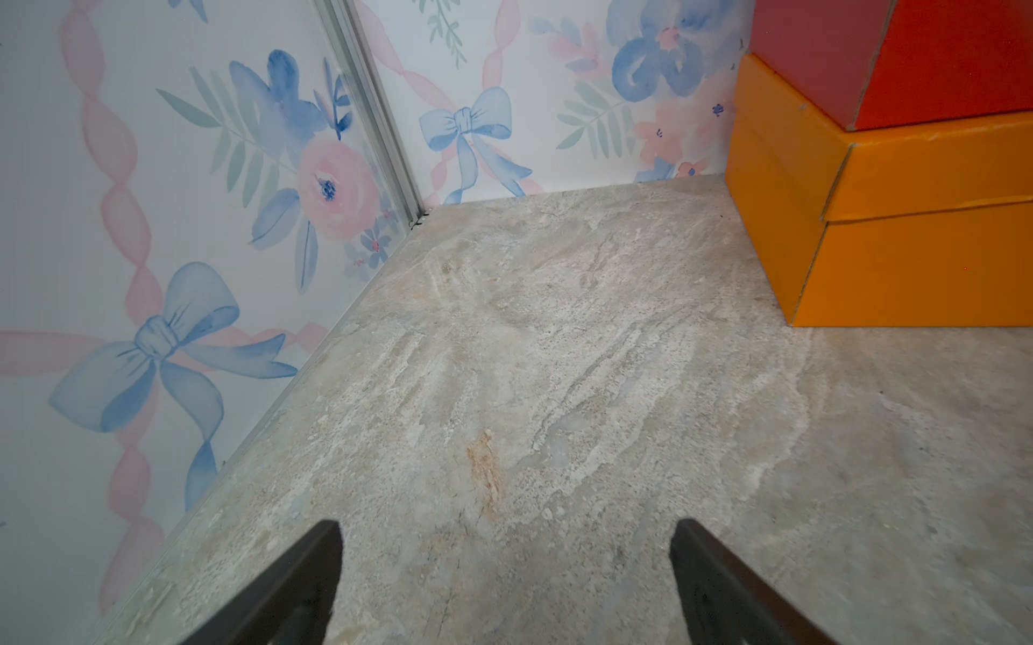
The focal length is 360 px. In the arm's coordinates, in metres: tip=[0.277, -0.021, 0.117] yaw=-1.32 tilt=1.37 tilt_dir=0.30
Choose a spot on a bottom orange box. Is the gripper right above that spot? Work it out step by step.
Bottom orange box: at (921, 251)
Going straight down, the gripper lands: below the picture
Error right in the picture ≈ 0.226 m
Error up in the picture ≈ 0.141 m
Picture right, in the arm's axes = (cos(yaw), sin(yaw)) = (cos(-1.32), sin(-1.32)) = (0.248, -0.969)
Picture up, in the arm's axes = (-sin(yaw), cos(yaw)) = (0.969, 0.248)
Move = error right · picture right + error up · picture up = 0.226 · (0.248, -0.969) + 0.141 · (0.969, 0.248) = (0.193, -0.184) m
New position = tip + move = (0.277, -0.021) + (0.193, -0.184) = (0.470, -0.205) m
Distance to move = √(0.193² + (-0.184)²) = 0.267 m
Lined up (within 0.02 m)? 0.267 ≥ 0.02, so no
